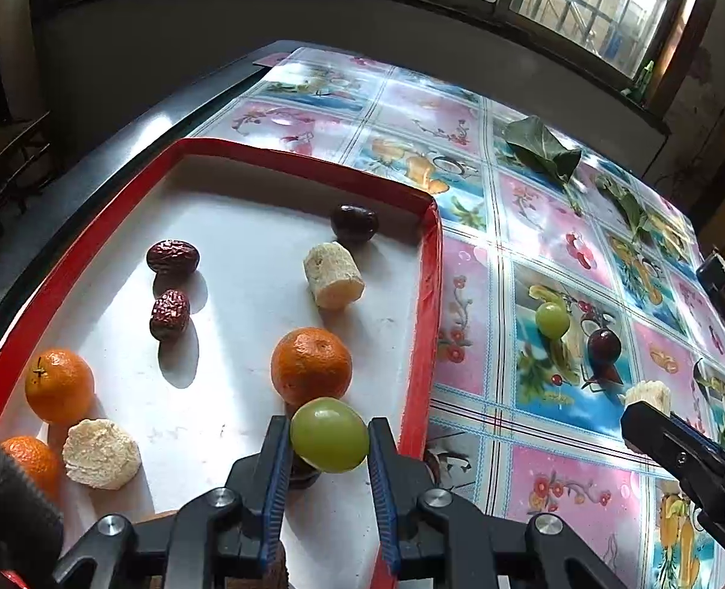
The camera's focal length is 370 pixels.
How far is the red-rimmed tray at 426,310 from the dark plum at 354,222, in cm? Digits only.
7.3

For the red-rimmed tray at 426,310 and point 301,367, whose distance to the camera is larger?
red-rimmed tray at 426,310

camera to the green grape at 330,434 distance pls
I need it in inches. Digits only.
4.3

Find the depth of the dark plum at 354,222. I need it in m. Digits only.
0.230

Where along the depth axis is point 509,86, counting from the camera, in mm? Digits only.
1076

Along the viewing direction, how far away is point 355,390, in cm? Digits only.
18.2

